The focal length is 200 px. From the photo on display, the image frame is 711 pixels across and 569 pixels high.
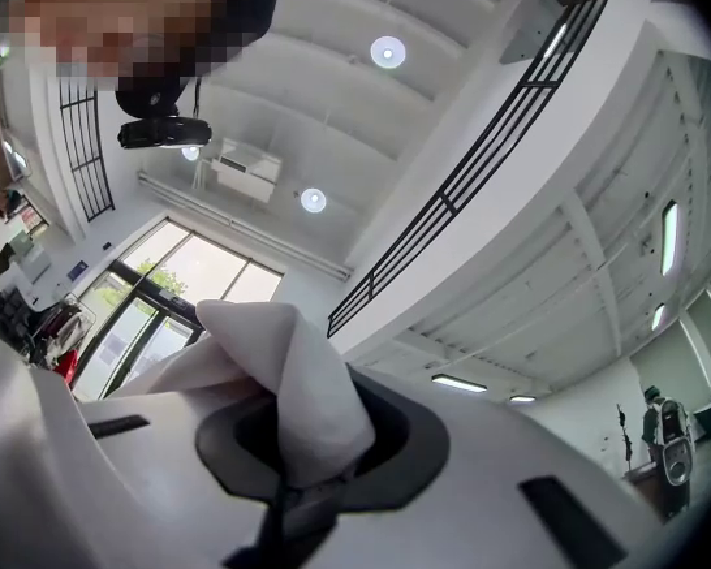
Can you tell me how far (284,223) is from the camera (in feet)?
16.246

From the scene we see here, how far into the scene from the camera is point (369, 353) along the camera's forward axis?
9.341 feet

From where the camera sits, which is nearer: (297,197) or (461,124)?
(461,124)

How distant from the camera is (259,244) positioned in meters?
4.290

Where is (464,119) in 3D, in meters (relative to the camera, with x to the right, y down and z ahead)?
(1.690, -2.376, 2.165)

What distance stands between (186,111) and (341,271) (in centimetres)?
589.3

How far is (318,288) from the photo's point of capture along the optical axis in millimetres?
4589

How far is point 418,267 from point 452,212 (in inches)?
25.17

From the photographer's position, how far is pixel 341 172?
4104 millimetres

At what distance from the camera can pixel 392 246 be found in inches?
108.70

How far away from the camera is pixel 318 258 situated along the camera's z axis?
4552mm

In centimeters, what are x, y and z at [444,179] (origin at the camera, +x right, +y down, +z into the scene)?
(120.6, -135.8, 228.8)

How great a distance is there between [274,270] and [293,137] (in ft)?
10.452

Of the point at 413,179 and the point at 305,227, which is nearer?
the point at 413,179

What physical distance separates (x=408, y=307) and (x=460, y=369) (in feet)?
6.184

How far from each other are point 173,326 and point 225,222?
2597 mm

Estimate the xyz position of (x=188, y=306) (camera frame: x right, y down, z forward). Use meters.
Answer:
(-3.168, 0.489, 2.966)

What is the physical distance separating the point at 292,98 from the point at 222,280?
4.314 meters

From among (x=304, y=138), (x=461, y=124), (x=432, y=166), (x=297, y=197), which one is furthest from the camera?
(x=297, y=197)

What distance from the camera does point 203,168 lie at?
3407 mm

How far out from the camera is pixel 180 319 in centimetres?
279.7

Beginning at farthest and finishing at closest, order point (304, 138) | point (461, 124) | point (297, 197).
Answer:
1. point (297, 197)
2. point (304, 138)
3. point (461, 124)

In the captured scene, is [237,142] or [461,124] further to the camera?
[237,142]
